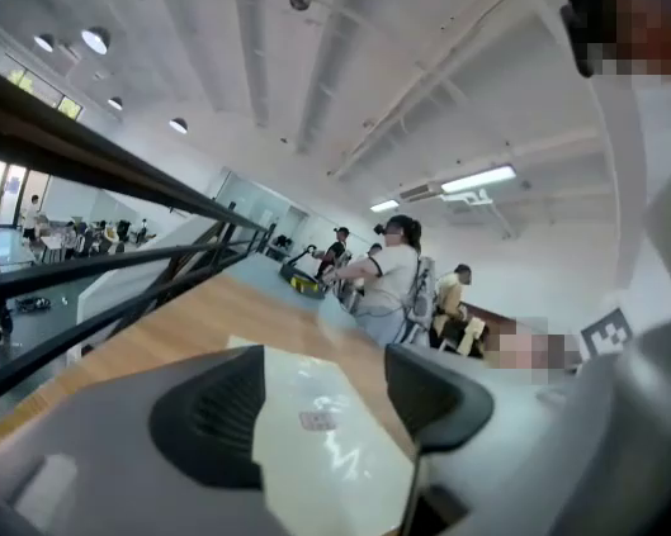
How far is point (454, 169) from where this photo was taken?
9.454 ft

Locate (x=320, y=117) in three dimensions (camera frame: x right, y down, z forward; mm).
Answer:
(-278, -3173, 3336)

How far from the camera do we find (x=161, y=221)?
4.211 meters

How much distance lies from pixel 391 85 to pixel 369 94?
437 millimetres

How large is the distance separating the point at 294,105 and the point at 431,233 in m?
4.632

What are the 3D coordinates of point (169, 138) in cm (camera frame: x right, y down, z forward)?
(-498.2, -384.6, 381.5)

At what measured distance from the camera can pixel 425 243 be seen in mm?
4981

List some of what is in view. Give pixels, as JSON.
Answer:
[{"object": "envelope", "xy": [320, 433]}]

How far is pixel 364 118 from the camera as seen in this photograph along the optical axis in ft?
9.495

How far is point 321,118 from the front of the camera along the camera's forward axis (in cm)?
337.4

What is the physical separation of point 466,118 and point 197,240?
17.072 ft

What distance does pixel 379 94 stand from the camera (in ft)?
7.329

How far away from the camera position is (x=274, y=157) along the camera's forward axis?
5.011 m

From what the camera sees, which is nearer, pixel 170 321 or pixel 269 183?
pixel 170 321

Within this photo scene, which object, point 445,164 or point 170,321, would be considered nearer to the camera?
point 170,321

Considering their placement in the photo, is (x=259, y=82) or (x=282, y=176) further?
(x=282, y=176)

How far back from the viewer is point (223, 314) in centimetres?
51.4

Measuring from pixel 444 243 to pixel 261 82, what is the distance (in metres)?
5.539
